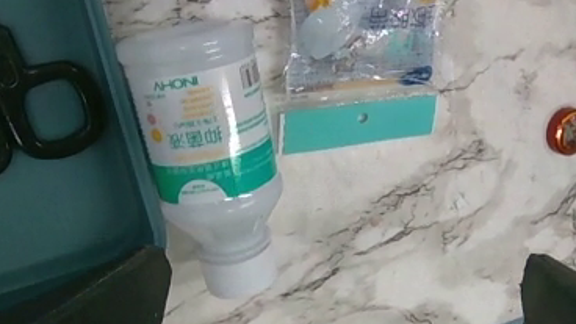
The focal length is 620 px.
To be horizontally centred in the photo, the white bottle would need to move right.
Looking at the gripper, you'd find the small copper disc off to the right in this shot.
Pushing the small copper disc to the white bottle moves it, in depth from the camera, closer
